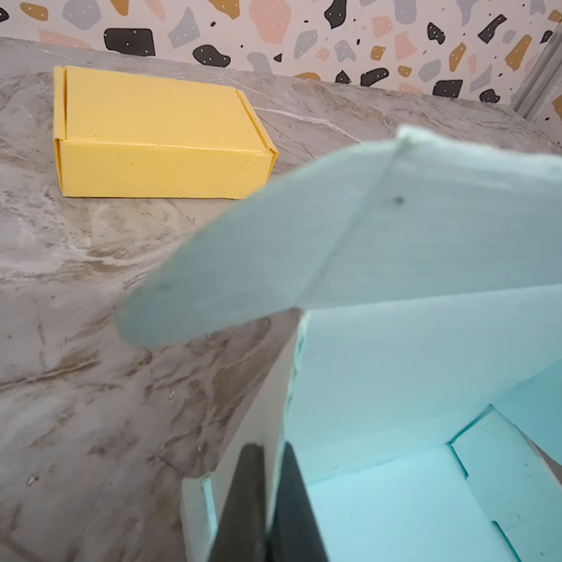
Measured end to end, the yellow box at (152, 137) is approximately 15.2 centimeters.
From the lens, the yellow box at (152, 137) is about 28.5 centimeters away.
The paper box at (452, 220) is at a depth of 6.4 centimeters.
distance from the yellow box at (152, 137) to the paper box at (452, 220) is roughly 25.3 centimeters
